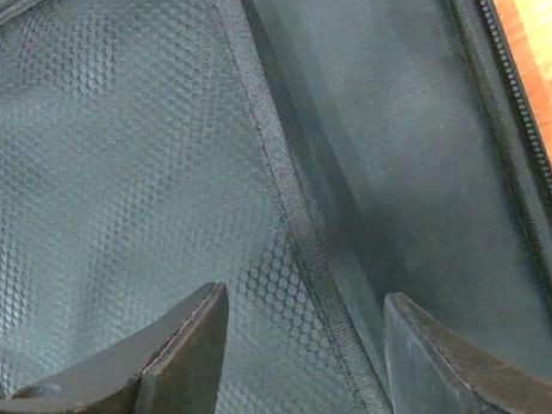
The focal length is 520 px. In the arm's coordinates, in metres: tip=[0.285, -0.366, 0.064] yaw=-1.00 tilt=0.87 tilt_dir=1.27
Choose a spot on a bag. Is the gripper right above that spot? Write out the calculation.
Bag: pixel (193, 113)
Going straight down, the gripper lands at: (311, 298)
Gap right in the picture: about -0.039 m
Gap up in the picture: about 0.052 m
Picture right, in the arm's axes = (cos(yaw), sin(yaw)) = (cos(-1.00), sin(-1.00)) = (0.540, -0.841)
Picture up, in the arm's axes = (-sin(yaw), cos(yaw)) = (0.841, 0.540)
Move = gap right * picture right + gap up * picture up = -0.039 * (0.540, -0.841) + 0.052 * (0.841, 0.540) = (0.023, 0.061) m
Target = tip + move = (0.285, -0.366) + (0.023, 0.061) = (0.308, -0.305) m
Length of the move = sqrt(0.023^2 + 0.061^2) = 0.065 m
Lined up (within 0.02 m)? 0.065 >= 0.02, so no
